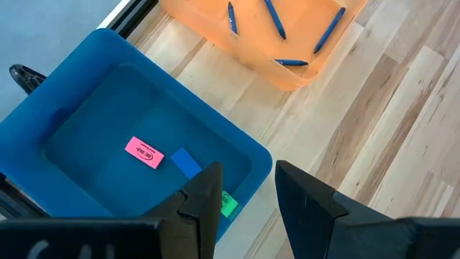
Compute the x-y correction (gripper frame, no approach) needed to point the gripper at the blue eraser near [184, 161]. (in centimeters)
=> 7.2 to the left, then 8.4 down
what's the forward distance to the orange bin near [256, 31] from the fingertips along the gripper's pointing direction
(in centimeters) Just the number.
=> 27.7
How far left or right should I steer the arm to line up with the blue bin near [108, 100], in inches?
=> 7.1 to the left
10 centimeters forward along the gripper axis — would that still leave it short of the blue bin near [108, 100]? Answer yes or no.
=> Yes.
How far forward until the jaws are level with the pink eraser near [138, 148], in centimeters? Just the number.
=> 17.7
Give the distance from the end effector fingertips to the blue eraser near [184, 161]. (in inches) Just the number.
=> 8.1
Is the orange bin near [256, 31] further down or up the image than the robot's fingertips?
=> Up.
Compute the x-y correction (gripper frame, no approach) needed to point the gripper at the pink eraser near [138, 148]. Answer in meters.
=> 0.131 to the left, then 0.067 down
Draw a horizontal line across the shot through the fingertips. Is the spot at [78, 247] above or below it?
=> Below.
